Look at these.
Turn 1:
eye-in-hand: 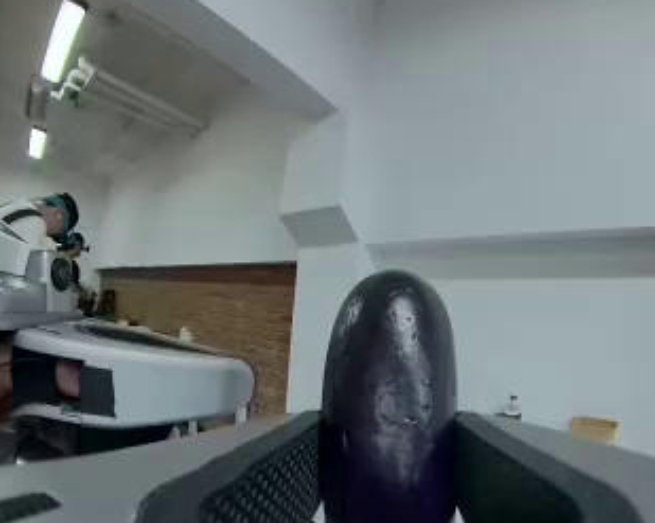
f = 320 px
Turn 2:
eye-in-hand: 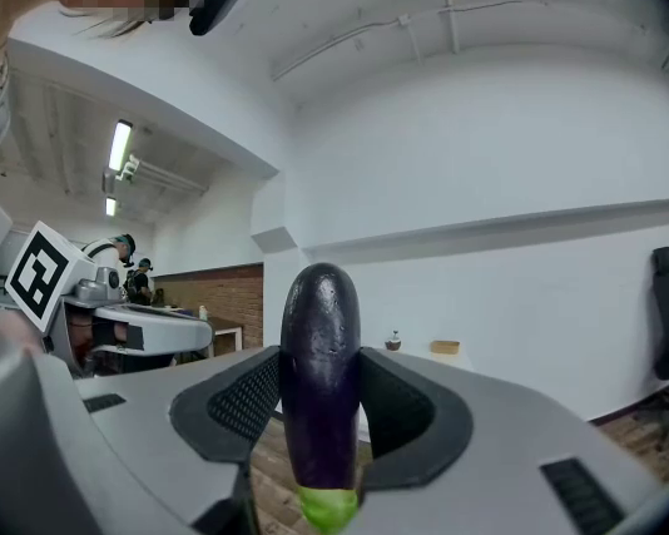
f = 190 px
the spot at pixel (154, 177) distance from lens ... 2169 mm
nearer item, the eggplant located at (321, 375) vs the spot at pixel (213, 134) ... The eggplant located at (321, 375)
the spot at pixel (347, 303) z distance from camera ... 108 mm
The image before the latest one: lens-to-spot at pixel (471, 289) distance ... 1324 mm
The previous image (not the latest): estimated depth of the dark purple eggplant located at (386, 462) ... 92 mm
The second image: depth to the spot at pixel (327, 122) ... 1571 mm
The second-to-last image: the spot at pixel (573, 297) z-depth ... 1026 mm
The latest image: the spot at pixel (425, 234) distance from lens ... 1249 mm
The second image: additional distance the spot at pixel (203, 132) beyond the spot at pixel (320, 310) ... 886 mm
